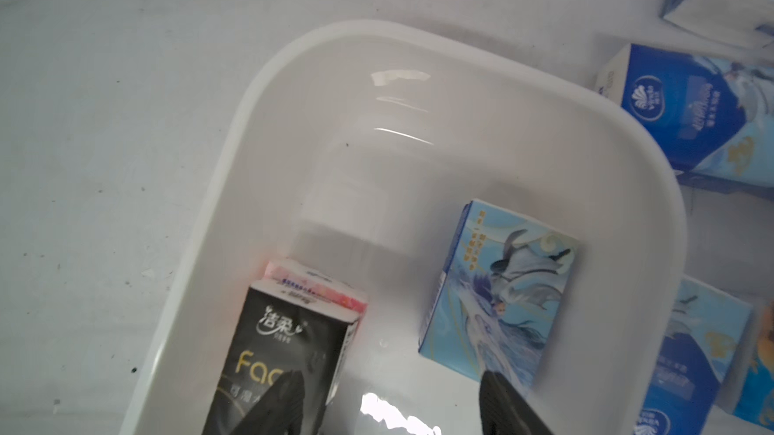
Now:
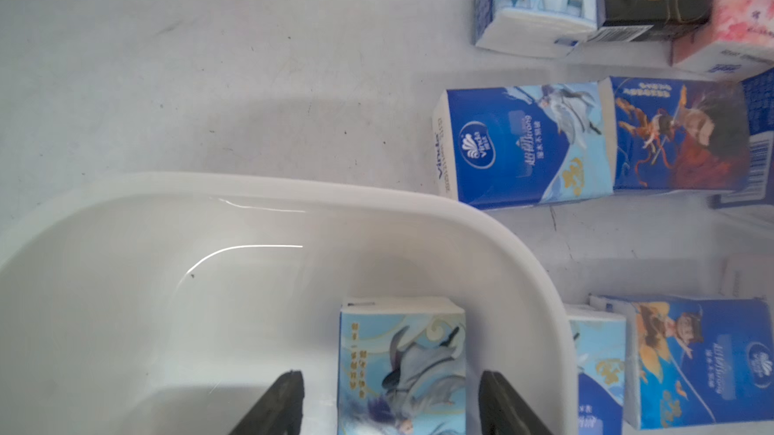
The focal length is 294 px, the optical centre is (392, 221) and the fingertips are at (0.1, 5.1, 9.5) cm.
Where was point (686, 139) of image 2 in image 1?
out of view
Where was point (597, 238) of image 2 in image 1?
[735, 236]
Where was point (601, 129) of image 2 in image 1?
out of view
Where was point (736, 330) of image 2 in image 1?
out of view
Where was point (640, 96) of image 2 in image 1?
out of view
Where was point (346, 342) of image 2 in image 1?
[471, 223]
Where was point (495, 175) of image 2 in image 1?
[656, 130]
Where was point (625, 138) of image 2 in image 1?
out of view
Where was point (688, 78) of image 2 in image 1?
out of view
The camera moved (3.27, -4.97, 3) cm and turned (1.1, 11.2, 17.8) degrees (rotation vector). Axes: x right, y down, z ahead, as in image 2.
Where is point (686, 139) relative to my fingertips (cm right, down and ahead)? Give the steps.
Same point in image 1: out of view, so can't triangulate
Depth ~ 14.2 cm
Right of the camera ~ 14.3 cm
Down from the camera ~ -3.7 cm
From the fingertips = (right, down, depth) - fingertips = (14.3, -3.7, 14.2) - (0.1, 5.1, 9.5) = (14.2, -8.8, 4.7) cm
Is that point where the fingertips would close? no
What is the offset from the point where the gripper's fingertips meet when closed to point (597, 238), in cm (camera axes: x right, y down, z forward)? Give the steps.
Same point in image 1: (735, 236)
Lens distortion: small
With the camera's turn undone = (735, 236) rotated by (-1.1, -11.2, -17.8) degrees = (615, 159)
Shift in y = 159 - 238 = -79 px
Pixels from centre = 159 - 221 = -62 px
Depth = (focal length * move down - pixels from centre * move ahead) / shift = (294 * (-4.97) - (-62) * 3) / (-79) = (-1461.18 - (-186)) / (-79) = -1275.18 / (-79) = 16.1 cm
Right of the camera = (x - centre x) * depth / focal length = (597 - 392) * 16.1 / 294 = 11.2 cm
Down from the camera = (y - centre y) * depth / focal length = (238 - 221) * 16.1 / 294 = 0.9 cm
From the fingertips = (right, down, depth) - fingertips = (11.2, 0.9, 16.1) - (0.1, 5.1, 9.5) = (11.1, -4.2, 6.6) cm
Is that point where the fingertips would close? no
